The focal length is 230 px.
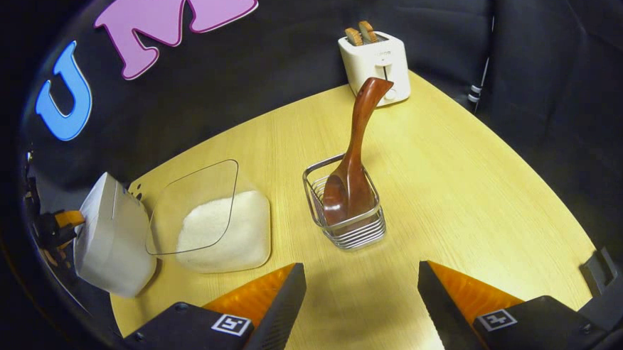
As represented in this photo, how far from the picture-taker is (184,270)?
0.38 m

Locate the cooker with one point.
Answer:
(109, 236)

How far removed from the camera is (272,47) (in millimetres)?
484

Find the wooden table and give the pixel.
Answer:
(479, 194)

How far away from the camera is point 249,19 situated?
0.39 meters

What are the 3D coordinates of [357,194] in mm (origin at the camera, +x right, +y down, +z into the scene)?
(50, 24, 244)

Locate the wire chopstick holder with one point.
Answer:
(359, 236)

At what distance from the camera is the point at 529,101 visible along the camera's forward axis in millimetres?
370

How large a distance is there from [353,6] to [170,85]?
516 mm

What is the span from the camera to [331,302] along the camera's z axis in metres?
0.26

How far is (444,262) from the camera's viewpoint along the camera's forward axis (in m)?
0.23

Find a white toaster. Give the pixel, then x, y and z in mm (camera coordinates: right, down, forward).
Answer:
[376, 62], at (123, -264, 400)

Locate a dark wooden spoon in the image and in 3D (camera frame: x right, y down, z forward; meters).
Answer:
[355,144], at (0.044, -0.035, 0.226)

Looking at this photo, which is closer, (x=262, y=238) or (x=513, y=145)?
(x=262, y=238)

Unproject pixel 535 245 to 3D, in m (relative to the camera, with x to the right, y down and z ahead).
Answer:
(0.290, 0.112, 0.178)

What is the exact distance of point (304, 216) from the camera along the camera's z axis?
1.218ft

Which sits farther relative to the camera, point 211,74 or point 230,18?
point 211,74

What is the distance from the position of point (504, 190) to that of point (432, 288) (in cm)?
27.2

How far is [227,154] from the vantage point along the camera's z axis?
59.3cm

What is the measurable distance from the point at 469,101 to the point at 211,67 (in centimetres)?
80.3

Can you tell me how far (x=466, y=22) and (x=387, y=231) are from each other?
669 mm

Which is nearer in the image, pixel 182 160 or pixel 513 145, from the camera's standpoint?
pixel 513 145
